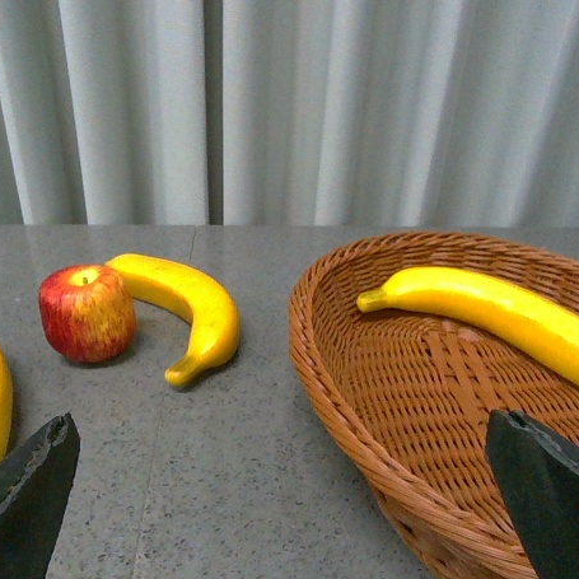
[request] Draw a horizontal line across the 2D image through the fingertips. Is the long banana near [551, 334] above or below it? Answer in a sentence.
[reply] The long banana near [551, 334] appears above the fingertips in the 2D image.
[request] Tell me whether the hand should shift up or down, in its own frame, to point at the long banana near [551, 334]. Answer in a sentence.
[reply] In the gripper's frame, the vertical direction toward the long banana near [551, 334] is down.
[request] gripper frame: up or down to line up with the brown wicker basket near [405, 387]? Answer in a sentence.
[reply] In the gripper's own frame, the vertical direction toward the brown wicker basket near [405, 387] is down.
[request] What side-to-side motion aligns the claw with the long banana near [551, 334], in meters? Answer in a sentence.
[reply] To be in line with the long banana near [551, 334], the fingertips should slide 0.21m right.
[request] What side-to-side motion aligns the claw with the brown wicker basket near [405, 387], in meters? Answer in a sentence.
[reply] To be in line with the brown wicker basket near [405, 387], the fingertips should slide 0.11m right.
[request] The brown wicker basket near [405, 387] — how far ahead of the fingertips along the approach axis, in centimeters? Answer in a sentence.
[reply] The axial distance from the jaws to the brown wicker basket near [405, 387] is 19cm.
